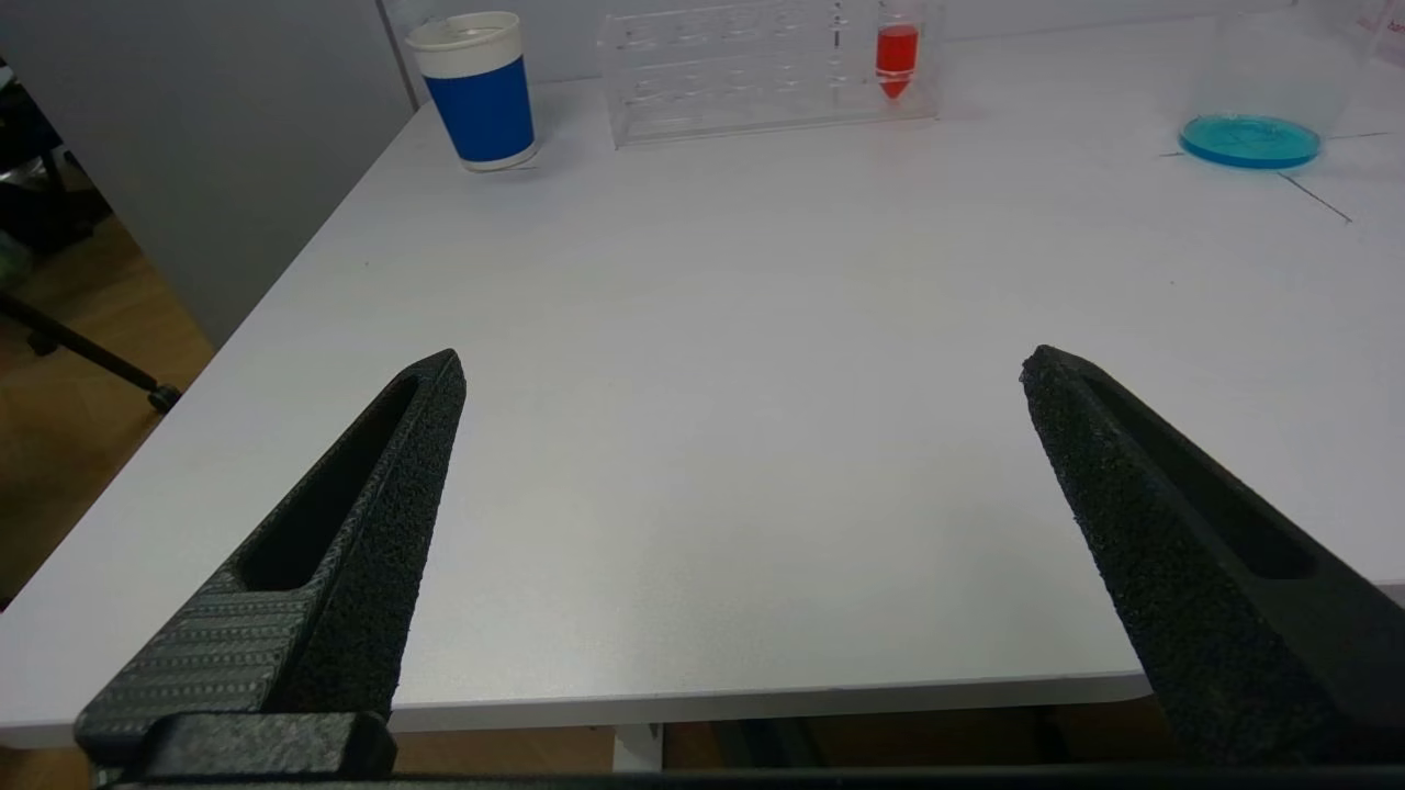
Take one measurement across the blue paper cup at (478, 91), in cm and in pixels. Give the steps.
Actual size: about 6.4 cm
Edge pixels: (433, 98), (527, 85)
Apparent size = sqrt((527 - 433)^2 + (98 - 85)^2) = 95 px
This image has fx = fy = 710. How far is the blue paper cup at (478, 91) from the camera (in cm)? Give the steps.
Depth = focal length * actual size / apparent size = 710 * 6.4 / 95 = 47.8 cm
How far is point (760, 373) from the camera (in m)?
0.318
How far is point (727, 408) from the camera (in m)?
0.303
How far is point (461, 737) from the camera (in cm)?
25.4
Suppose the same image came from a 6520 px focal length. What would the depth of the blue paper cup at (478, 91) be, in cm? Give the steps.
Depth = focal length * actual size / apparent size = 6520 * 6.4 / 95 = 439.2 cm
